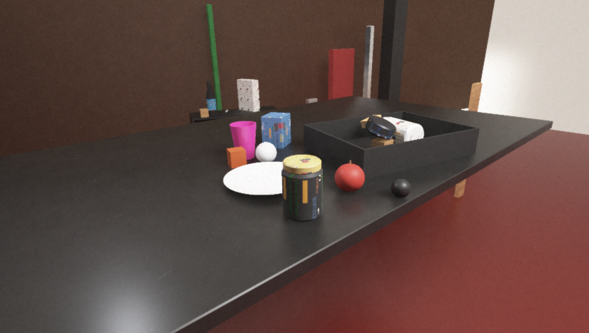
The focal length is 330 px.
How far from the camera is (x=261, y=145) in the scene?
0.898 m

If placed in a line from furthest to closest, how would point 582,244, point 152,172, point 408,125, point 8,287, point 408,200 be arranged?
point 582,244
point 408,125
point 152,172
point 408,200
point 8,287

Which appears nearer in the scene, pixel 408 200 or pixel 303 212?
pixel 303 212

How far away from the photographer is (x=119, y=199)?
0.725 meters

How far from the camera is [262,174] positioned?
2.739 ft

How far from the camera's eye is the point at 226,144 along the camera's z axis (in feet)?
3.631

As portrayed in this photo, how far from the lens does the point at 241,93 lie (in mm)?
2423

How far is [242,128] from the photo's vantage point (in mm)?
911

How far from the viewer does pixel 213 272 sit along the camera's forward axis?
1.589ft

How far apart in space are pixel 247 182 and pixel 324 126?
0.374 meters

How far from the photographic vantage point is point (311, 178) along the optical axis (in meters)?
0.584

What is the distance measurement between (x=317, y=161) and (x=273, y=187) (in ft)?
0.618

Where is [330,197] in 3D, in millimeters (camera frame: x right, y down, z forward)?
(78, 66, 713)

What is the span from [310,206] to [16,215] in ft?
1.921

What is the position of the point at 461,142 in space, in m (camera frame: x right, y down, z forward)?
(0.460, -0.067, 0.920)

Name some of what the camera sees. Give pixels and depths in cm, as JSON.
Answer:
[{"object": "block", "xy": [236, 157], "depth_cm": 88.7}, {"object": "plate", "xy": [255, 178], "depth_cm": 80.9}, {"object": "ball", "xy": [400, 188], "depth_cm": 68.0}]

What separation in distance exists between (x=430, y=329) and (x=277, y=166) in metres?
1.017
